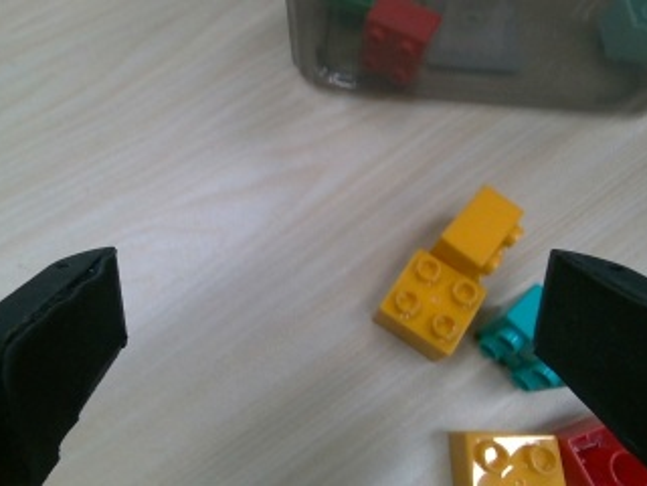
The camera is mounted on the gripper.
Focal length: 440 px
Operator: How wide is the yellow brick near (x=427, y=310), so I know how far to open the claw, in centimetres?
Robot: 3.1 centimetres.
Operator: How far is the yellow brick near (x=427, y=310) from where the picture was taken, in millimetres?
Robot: 170 millimetres.
